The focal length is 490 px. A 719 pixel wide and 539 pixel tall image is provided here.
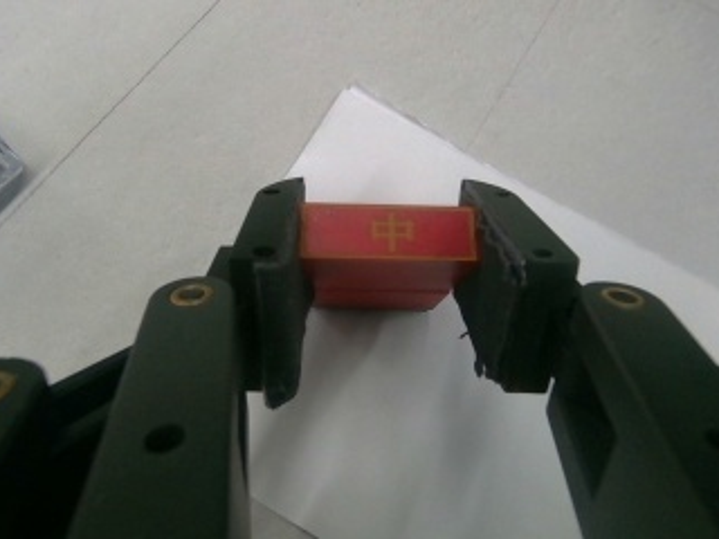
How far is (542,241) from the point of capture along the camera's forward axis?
0.087m

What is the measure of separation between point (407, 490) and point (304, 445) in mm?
26

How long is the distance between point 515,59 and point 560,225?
0.191 feet

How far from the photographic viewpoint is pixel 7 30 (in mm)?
139

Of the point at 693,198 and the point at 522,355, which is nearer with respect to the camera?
the point at 522,355

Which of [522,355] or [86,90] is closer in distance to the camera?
[522,355]

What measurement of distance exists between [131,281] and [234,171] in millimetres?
40

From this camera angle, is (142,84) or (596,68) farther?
(596,68)

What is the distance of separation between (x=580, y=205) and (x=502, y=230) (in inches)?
2.51

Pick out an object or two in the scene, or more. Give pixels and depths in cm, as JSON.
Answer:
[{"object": "red stamp", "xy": [387, 254], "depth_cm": 9.8}]

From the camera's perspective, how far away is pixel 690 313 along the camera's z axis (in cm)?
13.5

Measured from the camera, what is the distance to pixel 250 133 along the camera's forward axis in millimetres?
137

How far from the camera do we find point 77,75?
137mm

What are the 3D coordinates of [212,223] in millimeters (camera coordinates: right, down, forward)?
(-39, -12, 127)

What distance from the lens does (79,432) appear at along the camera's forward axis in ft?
0.215

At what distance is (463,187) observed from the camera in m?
0.113

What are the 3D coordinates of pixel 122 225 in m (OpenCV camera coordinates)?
(-0.062, -0.011, 0.124)

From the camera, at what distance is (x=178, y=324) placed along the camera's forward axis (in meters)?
0.070
